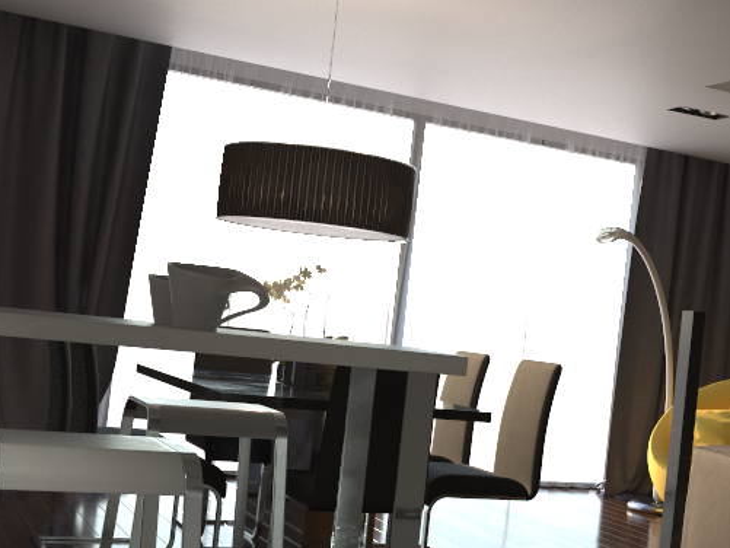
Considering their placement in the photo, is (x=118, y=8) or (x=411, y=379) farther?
(x=118, y=8)

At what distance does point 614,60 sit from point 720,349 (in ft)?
12.0

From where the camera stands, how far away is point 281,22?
6.54m

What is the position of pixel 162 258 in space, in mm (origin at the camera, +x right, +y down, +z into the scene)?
(-1200, -90, 7925)

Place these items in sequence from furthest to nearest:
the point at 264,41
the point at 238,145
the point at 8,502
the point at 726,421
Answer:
the point at 726,421 > the point at 264,41 > the point at 8,502 > the point at 238,145

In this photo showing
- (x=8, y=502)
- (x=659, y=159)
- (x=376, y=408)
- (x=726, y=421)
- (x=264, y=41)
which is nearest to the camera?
(x=376, y=408)

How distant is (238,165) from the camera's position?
5205 mm

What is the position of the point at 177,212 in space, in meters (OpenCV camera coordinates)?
(-1.13, -0.38, 8.04)

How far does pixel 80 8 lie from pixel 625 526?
13.8ft

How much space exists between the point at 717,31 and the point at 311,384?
238 cm

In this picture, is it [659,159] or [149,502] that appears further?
[659,159]

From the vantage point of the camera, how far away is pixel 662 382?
30.2ft

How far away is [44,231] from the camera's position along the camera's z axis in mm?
7469

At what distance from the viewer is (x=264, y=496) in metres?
5.51

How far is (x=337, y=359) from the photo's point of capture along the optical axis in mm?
2558

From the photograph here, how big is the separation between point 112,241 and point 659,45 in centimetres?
345

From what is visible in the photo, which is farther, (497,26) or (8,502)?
(8,502)

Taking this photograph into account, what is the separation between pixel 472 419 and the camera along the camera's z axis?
483 centimetres

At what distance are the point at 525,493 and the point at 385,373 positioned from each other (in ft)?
3.68

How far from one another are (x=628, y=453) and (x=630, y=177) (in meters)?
2.06

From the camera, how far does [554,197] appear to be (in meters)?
9.21

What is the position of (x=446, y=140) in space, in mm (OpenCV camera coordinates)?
(562, -910, 8771)

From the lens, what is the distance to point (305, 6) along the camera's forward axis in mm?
6140
